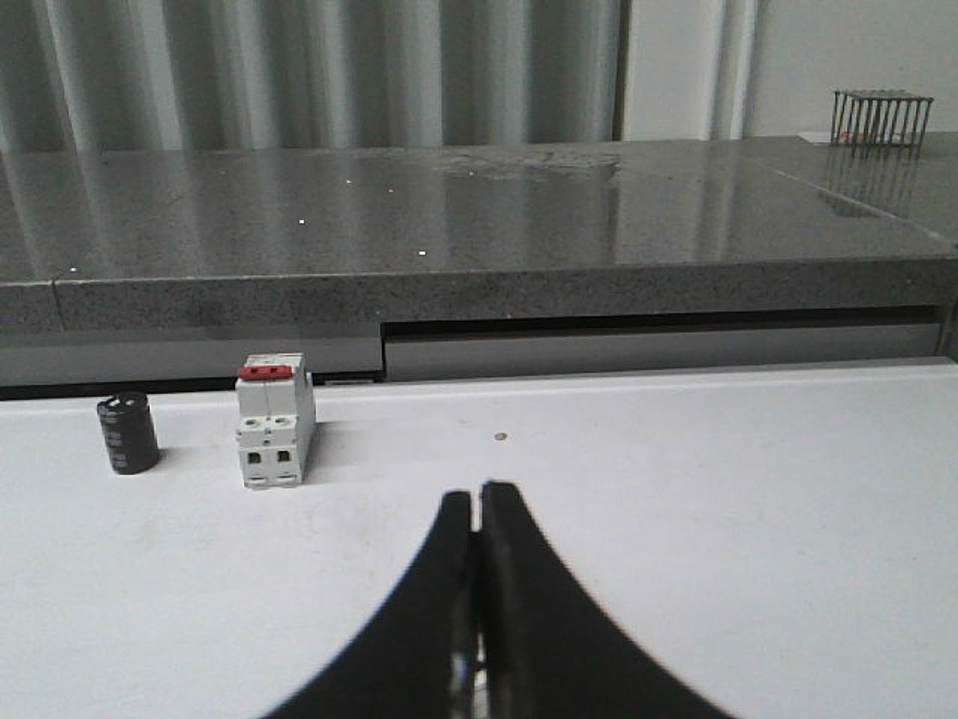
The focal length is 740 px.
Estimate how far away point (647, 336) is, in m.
0.607
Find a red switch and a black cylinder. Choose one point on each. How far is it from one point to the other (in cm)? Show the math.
Red switch: pixel (273, 424), depth ≈ 45.2 cm
Black cylinder: pixel (127, 432), depth ≈ 47.0 cm
Difference in the image plane ≈ 9.7 cm
Depth difference = 47.0 − 45.2 = 1.8 cm
Distance = √(difference in the image plane² + depth difference²) = √(9.7² + 1.8²) = 9.9 cm
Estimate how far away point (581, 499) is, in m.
0.452
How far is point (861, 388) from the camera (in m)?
0.583
